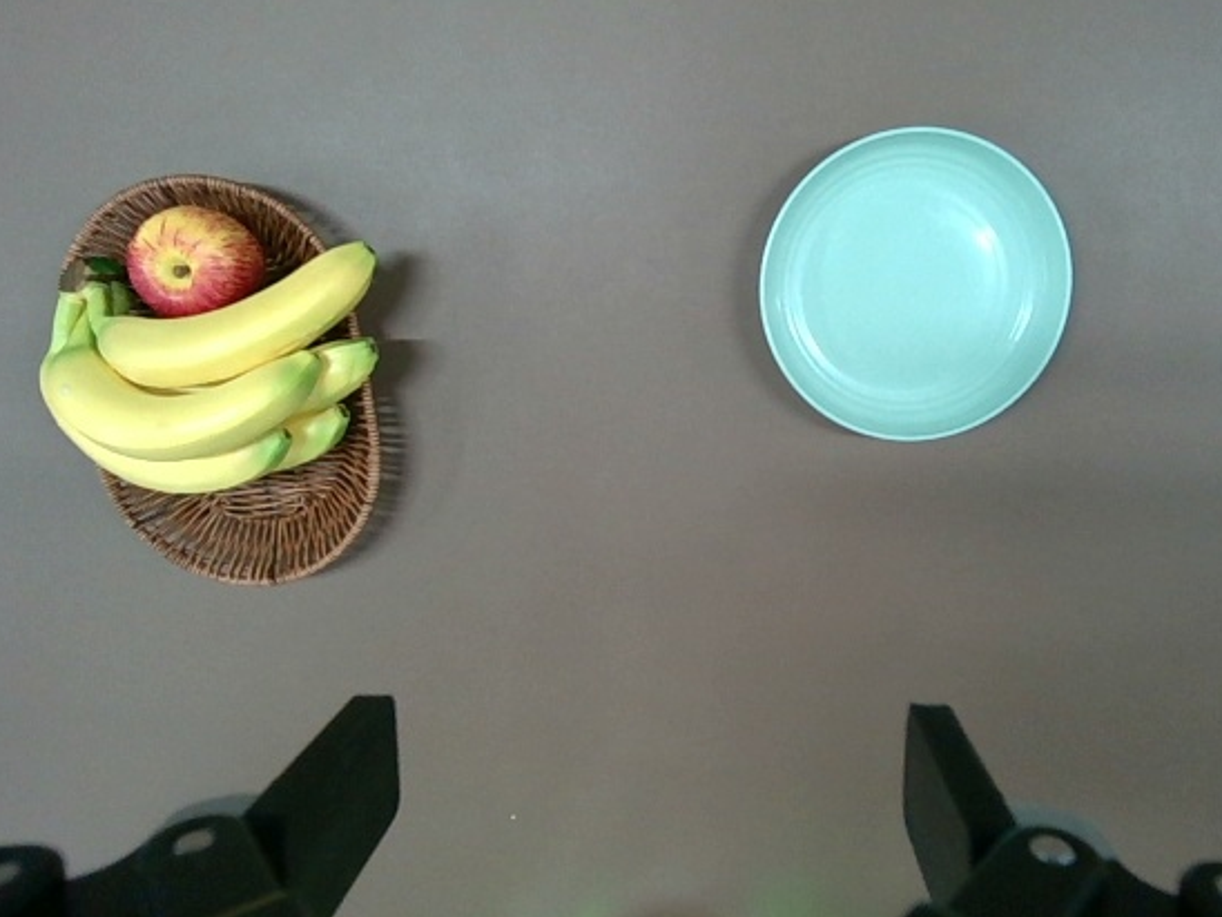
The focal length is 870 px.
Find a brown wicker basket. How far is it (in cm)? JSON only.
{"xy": [270, 529], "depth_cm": 61.9}
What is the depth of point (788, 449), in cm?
60.2
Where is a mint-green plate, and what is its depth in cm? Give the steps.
Pixel: (915, 271)
Edge pixels: (761, 284), (1071, 284)
Size in the image = 1071 − 761 = 310 px
Actual size ≈ 19.7 cm
Depth = focal length × actual size ÷ size in the image = 870 × 19.7 ÷ 310 = 55.3 cm
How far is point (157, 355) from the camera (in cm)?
51.6
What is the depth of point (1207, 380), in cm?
57.9
